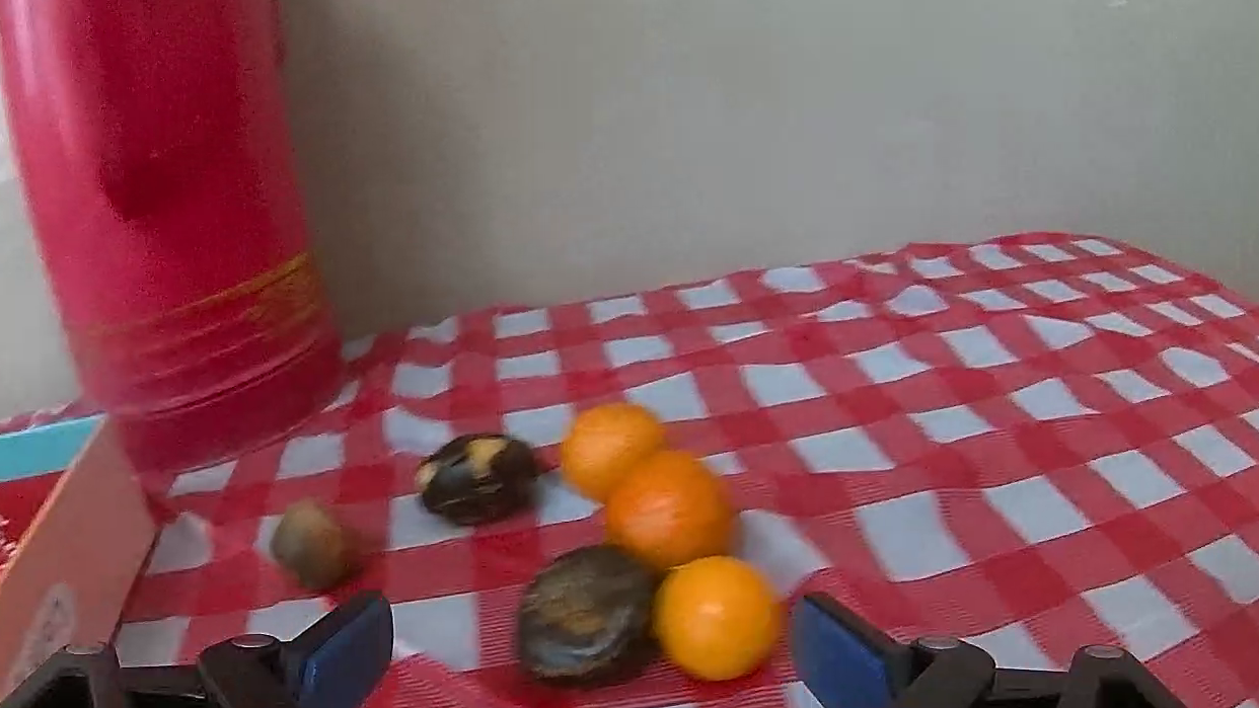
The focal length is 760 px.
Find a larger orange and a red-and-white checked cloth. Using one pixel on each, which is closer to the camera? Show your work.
Larger orange: at (720, 614), depth ≈ 18.5 cm
Red-and-white checked cloth: at (1040, 445), depth ≈ 27.0 cm
Compare the depths: 18.5 < 27.0
Closer: larger orange
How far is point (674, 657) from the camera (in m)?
0.191
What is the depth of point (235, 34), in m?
0.279
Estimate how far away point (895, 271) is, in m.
0.436
